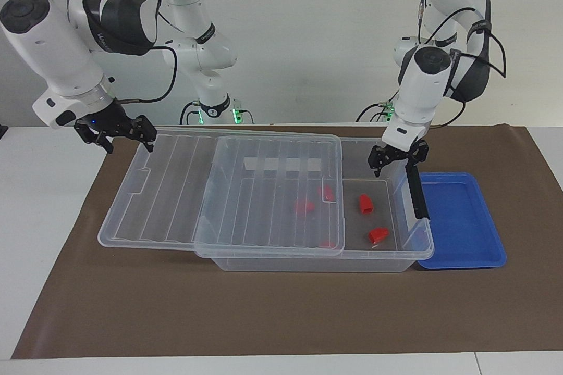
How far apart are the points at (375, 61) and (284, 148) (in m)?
1.061
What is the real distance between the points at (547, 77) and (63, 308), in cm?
243.8
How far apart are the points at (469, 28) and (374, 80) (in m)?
1.140
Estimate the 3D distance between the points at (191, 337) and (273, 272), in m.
0.257
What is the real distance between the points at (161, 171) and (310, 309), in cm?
54.9
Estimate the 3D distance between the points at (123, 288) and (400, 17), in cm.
158.9
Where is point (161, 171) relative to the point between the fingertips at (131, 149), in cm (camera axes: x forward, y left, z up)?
11.9, -1.6, -4.7
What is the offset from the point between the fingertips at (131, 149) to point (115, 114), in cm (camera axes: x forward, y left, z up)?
-12.8, -4.3, 5.3
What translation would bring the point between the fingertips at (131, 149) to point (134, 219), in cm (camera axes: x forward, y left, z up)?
3.5, 1.1, -17.0
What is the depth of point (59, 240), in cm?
94.7
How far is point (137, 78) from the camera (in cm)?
174.6
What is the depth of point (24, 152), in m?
1.138
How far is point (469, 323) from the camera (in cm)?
83.0
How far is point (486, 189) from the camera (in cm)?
108.2
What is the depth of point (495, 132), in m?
1.246
